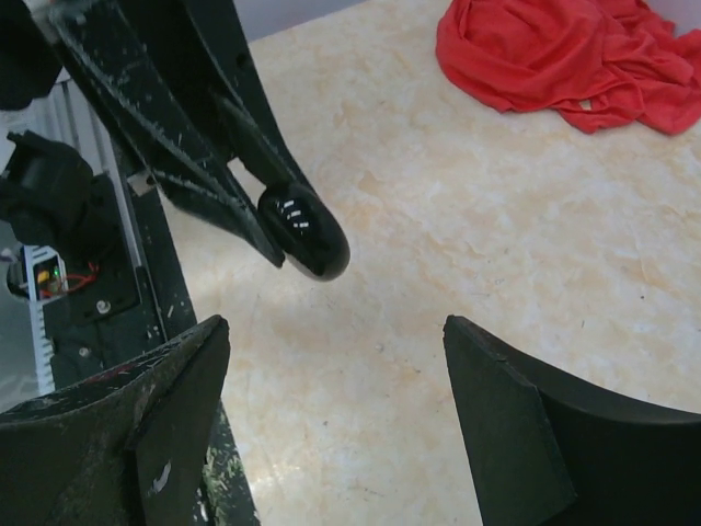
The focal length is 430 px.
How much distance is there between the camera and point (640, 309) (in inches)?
17.04

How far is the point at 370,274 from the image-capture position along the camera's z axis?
0.47m

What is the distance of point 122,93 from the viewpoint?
0.16m

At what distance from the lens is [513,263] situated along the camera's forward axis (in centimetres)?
46.4

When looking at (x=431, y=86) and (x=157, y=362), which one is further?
(x=431, y=86)

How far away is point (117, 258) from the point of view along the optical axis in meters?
0.49

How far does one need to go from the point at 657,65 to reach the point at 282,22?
54.3 centimetres

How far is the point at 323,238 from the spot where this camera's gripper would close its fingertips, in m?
0.04

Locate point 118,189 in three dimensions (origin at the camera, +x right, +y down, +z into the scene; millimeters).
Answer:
(-290, -97, 534)

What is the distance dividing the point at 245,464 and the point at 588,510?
0.38 metres

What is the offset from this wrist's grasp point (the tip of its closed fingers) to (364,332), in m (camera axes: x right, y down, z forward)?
(0.018, 0.048, 0.294)

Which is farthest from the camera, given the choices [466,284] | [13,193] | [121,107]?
[466,284]

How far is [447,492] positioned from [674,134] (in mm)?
503

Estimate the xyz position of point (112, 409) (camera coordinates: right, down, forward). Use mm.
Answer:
(-41, 25, 73)

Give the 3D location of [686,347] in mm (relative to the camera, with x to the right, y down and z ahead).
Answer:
(328, 79, 414)

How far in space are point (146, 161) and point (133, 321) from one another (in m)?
0.32

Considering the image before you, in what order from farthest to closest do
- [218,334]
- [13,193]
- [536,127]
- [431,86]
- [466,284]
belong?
[431,86]
[536,127]
[466,284]
[13,193]
[218,334]

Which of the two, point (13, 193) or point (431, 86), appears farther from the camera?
point (431, 86)

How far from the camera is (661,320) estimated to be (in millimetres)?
426

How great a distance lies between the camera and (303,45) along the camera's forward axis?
641mm

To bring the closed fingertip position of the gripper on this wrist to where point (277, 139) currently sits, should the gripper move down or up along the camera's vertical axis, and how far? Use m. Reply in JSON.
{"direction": "up", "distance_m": 0.076}

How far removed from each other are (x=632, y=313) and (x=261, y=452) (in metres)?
0.39

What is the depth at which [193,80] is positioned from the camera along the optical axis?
0.636 feet

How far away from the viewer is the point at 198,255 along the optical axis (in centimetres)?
49.6

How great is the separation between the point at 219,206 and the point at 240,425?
0.28m

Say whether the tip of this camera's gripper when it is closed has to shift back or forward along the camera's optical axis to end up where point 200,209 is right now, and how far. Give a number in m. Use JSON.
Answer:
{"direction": "forward", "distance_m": 0.059}

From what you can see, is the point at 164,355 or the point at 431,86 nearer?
the point at 164,355
